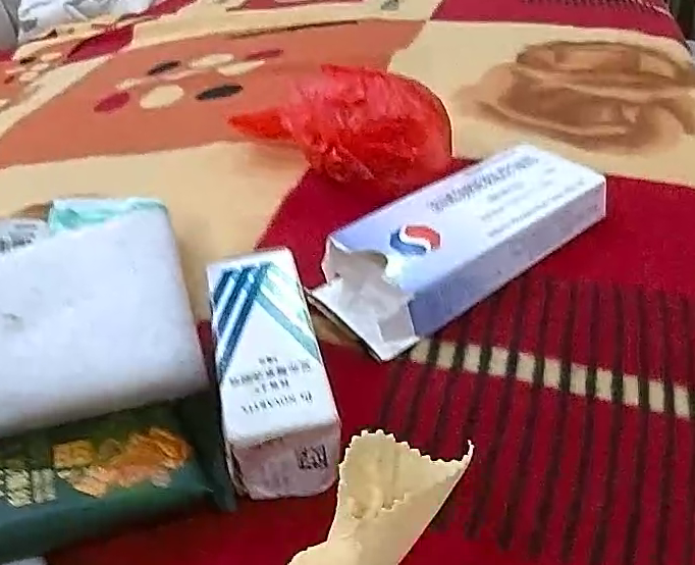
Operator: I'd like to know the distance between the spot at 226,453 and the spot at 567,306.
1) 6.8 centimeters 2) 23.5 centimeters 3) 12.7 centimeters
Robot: 3)
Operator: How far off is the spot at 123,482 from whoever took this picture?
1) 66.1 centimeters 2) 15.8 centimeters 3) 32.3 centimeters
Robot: 2)
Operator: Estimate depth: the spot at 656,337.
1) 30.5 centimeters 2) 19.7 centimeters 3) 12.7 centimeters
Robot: 2)
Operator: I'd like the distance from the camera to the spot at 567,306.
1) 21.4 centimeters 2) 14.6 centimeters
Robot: 1)
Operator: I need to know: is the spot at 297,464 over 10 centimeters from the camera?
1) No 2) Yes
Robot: 2)
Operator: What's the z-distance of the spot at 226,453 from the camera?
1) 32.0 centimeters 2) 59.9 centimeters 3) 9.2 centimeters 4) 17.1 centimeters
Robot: 4)
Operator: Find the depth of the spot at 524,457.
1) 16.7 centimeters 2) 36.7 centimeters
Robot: 1)
